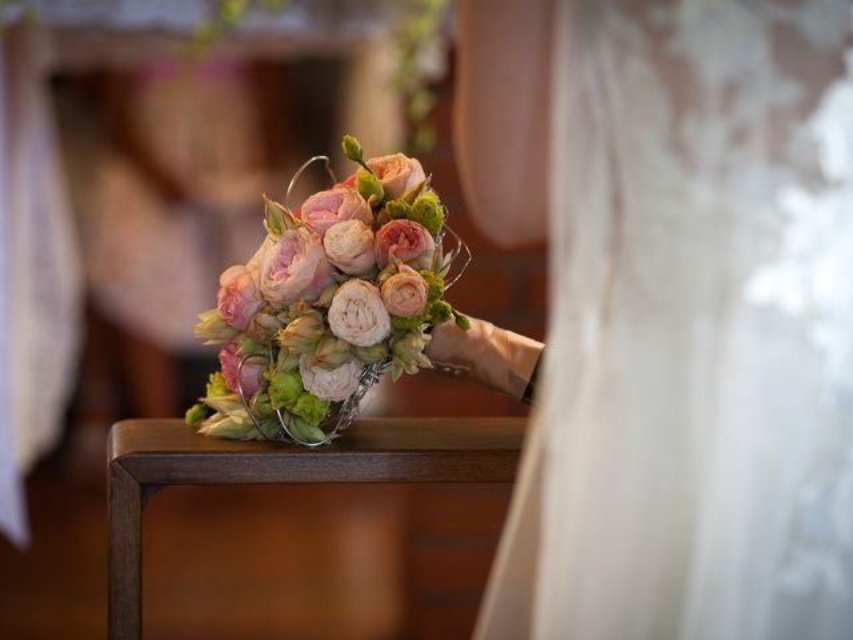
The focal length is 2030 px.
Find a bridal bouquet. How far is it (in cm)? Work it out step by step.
Position in the image: (328, 304)
Opposite edges: (227, 435), (427, 176)
Size in the image = √((427 - 227)² + (435 - 176)²) = 327 px
Real size ≈ 25.2 cm
Depth = focal length × real size / size in the image = 2030 × 25.2 / 327 = 156.4 cm
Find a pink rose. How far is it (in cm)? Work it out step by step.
Position in the image: (292, 267)
Opposite edges: (272, 304), (312, 231)
Size in the image = √((312 - 272)² + (304 - 231)²) = 83 px
Real size ≈ 6.4 cm
Depth = focal length × real size / size in the image = 2030 × 6.4 / 83 = 156.5 cm
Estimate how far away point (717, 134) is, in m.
1.386
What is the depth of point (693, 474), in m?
1.406
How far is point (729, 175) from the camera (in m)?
1.386
